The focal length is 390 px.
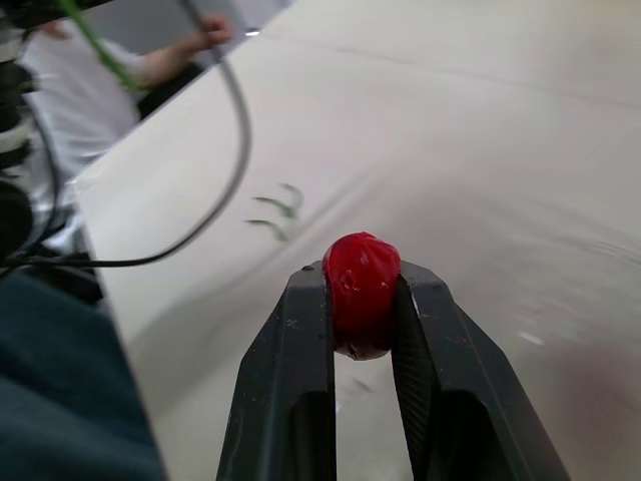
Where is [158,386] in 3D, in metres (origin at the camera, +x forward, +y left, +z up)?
(0.287, 0.118, -0.106)

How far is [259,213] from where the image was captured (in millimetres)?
355

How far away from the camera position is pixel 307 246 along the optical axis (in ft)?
1.01

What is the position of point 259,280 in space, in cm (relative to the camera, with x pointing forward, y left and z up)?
(30.8, 4.7, -3.0)

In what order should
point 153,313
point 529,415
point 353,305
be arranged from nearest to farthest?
point 529,415, point 353,305, point 153,313

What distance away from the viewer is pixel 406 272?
0.269 feet

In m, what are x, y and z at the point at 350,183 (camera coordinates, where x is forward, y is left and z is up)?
(0.331, -0.025, 0.048)

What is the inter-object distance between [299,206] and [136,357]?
180 mm

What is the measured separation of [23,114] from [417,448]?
0.966 feet

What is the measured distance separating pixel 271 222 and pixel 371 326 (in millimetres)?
269

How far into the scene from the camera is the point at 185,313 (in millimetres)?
319

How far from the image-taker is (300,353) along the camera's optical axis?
6.2 cm

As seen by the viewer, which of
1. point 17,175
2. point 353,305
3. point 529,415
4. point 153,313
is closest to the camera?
point 529,415

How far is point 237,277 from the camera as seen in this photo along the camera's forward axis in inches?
12.54

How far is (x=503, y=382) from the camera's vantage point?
0.197 feet

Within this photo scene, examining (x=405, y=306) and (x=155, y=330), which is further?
(x=155, y=330)

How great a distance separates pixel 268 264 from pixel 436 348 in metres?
0.26

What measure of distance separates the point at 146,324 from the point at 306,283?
299 mm

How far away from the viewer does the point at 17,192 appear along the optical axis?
0.859 feet

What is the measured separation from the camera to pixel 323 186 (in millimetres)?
343

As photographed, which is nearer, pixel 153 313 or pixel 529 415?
pixel 529 415

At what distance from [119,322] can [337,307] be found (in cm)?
33.1

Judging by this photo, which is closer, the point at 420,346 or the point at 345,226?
the point at 420,346
